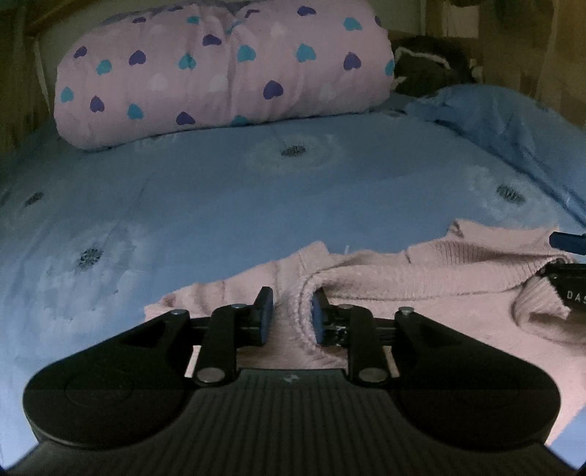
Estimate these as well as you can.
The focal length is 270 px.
- Is the small pink knit sweater @ 421,282 less than 30 centimetres from the camera? True or false?
- True
- Report the depth value at the surface at 273,142. Report lengths in cm. Round it.
- 49 centimetres
- By how much does the camera's distance to the blue bedsheet @ 220,205 exceed its distance to the surface at 520,262 in cm? Round it.
- 15 centimetres
- Distance from camera: which is greater, the surface at 314,21 or the surface at 94,319?
- The surface at 314,21
- Measure the straight-line distance from the surface at 434,173 to the blue bedsheet @ 220,205. Report lengths in cm. Round it.
- 31 centimetres
